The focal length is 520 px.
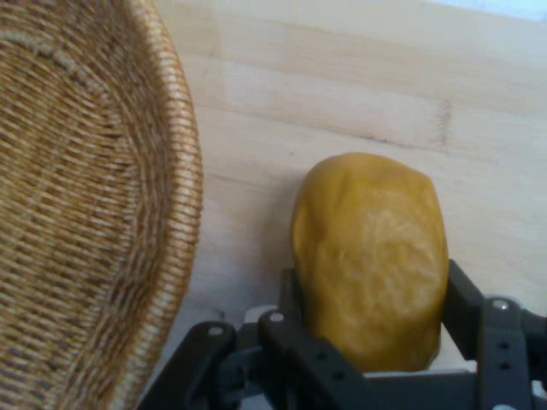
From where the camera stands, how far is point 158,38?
0.568 ft

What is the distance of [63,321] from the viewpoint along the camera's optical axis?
9.25 inches

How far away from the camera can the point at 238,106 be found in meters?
0.24

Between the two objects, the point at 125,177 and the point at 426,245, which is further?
the point at 125,177

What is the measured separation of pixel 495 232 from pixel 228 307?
0.12 metres

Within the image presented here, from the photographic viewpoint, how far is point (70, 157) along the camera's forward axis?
0.794ft

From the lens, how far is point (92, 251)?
23.7 cm

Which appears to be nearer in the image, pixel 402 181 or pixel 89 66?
pixel 402 181

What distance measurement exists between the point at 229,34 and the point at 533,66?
0.462 ft

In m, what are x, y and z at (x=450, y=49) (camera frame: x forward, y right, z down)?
(0.240, 0.081, -0.071)

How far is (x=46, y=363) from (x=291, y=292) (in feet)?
0.44

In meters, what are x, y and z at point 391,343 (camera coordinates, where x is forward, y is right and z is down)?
(0.152, 0.035, 0.041)

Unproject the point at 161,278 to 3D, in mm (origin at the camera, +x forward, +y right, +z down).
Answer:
(167, -36, 24)

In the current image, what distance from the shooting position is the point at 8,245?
0.24 metres

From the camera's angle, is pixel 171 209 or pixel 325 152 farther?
pixel 325 152

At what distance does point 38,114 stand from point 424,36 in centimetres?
18.3

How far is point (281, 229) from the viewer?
239 millimetres

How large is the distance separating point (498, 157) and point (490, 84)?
3.4cm

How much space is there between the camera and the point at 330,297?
0.15 m

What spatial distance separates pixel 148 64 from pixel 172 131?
27mm

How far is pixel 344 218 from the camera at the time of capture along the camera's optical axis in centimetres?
16.0
